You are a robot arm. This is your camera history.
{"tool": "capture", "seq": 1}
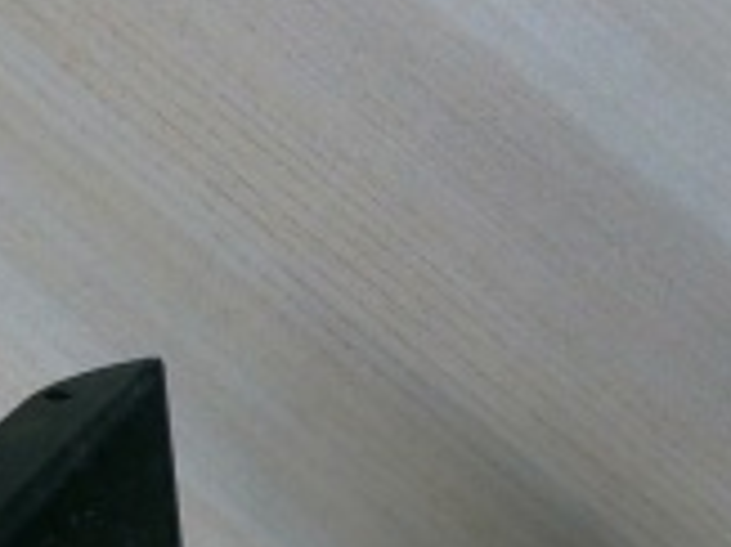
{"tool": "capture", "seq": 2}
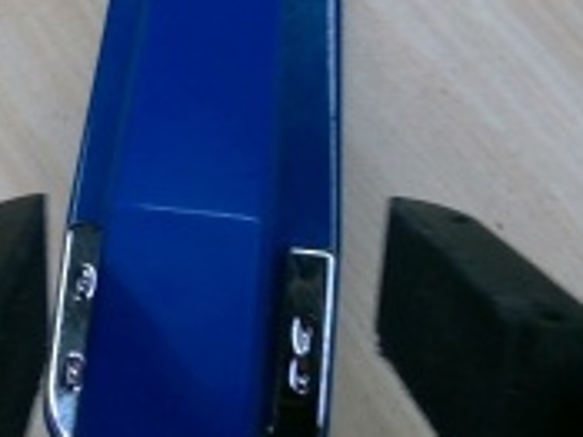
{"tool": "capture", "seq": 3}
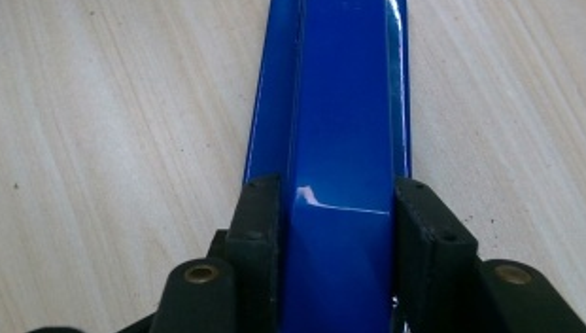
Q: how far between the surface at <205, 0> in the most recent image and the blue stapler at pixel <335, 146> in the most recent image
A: 10.1 cm
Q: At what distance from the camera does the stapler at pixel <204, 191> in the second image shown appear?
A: 10.3 cm
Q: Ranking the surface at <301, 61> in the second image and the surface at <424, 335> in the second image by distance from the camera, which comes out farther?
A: The surface at <301, 61> in the second image
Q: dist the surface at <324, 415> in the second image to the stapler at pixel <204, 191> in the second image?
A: 5.7 cm
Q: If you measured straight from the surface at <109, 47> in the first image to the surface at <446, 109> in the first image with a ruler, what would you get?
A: 5.4 cm
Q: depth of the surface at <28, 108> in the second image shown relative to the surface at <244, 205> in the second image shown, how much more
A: 5.6 cm
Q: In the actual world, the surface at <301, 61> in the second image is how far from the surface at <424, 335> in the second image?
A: 7.6 cm
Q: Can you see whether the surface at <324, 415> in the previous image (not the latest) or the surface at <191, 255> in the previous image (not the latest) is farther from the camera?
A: The surface at <324, 415> in the previous image (not the latest)
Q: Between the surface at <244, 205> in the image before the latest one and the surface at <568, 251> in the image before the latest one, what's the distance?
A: 8.9 cm
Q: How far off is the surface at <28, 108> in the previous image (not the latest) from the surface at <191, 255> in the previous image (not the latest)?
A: 8.1 cm
